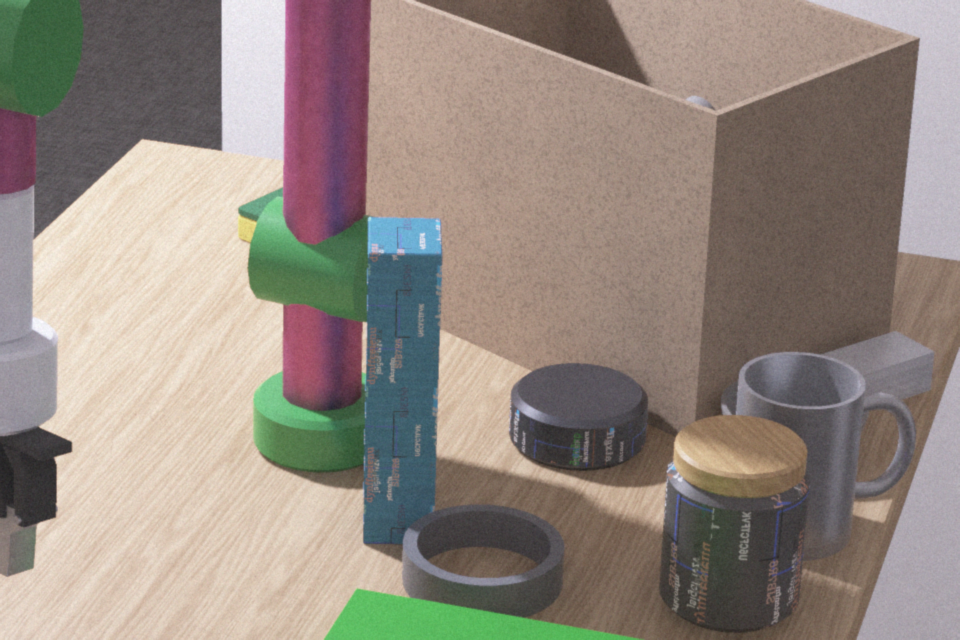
Prompt: What depth would a depth sensor at the camera report for the surface at <114, 231>? Tell me briefly.
Response: The depth of the surface at <114, 231> is 7.0 ft.

Prompt: Compute the depth of the surface at <453, 85> in camera coordinates. Answer in a sentence.
Response: The surface at <453, 85> has a depth from the camera of 6.3 ft.

Prompt: In this picture, how far from the camera is the surface at <883, 328>? Answer in a sentence.
Response: The surface at <883, 328> appears at a camera distance of 6.5 ft.

Prompt: Is the separation between the jar at pixel <734, 523> and the camera under 9.5 ft? Return a boolean.
Response: true

Prompt: i need the depth for the box at pixel <401, 375>
Answer in a sentence.
Response: From the viewpoint of this photo, the box at pixel <401, 375> is 5.5 ft away.

Prompt: Compute the norm of the vector from the surface at <570, 270> to the surface at <453, 85>. Answer in a sentence.
Response: As the crow flies, the surface at <570, 270> to the surface at <453, 85> is 0.5 ft.

Prompt: Which is nearer to the camera, would you say: the can at pixel <578, 416> or the surface at <185, 101>? Answer in a sentence.
Response: Between the can at pixel <578, 416> and the surface at <185, 101>, the one more in the foreground is the can at pixel <578, 416>.

Prompt: For this image, determine the depth of the surface at <293, 371>. Answer in a sentence.
Response: Looking through the camera, the surface at <293, 371> is about 5.9 ft away.

